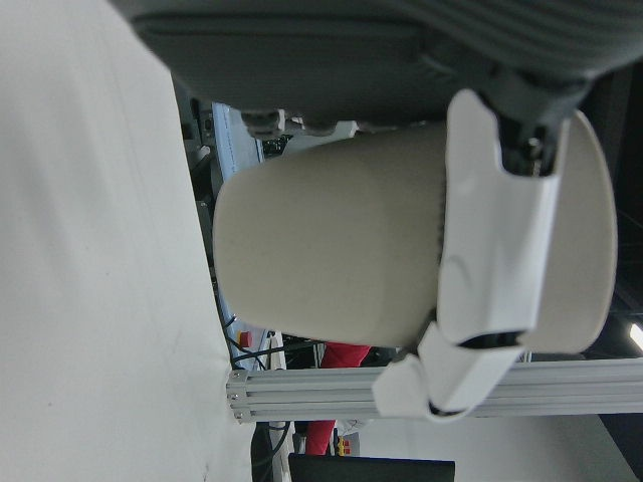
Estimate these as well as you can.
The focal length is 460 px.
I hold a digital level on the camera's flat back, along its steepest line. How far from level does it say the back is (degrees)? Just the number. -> 84
